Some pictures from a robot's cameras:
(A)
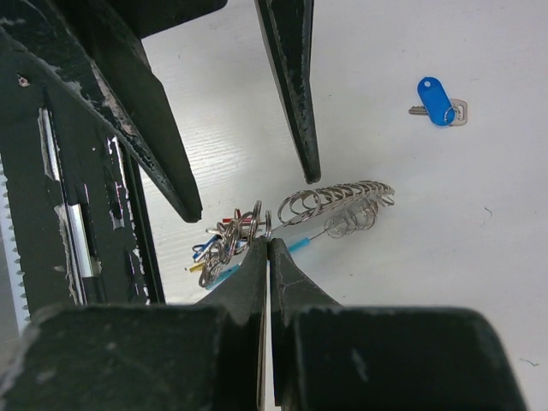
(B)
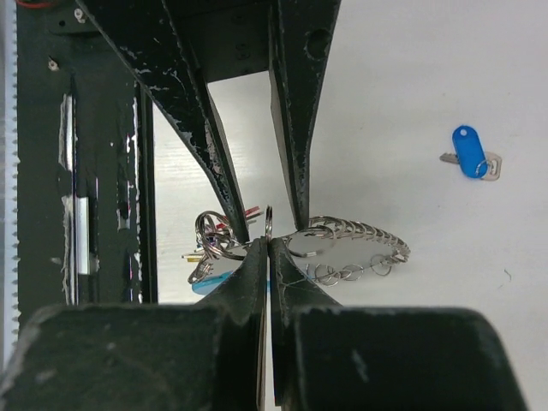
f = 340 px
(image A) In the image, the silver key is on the right.
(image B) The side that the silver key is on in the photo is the right.
